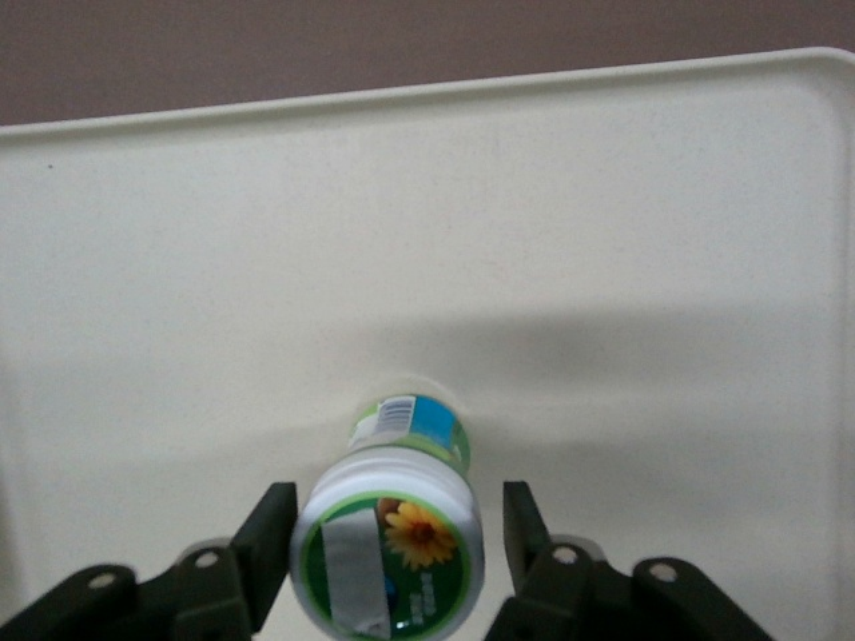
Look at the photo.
Determine how far the end effector tips are from the green gum @ (396, 540). I need it in mm.
=> 18
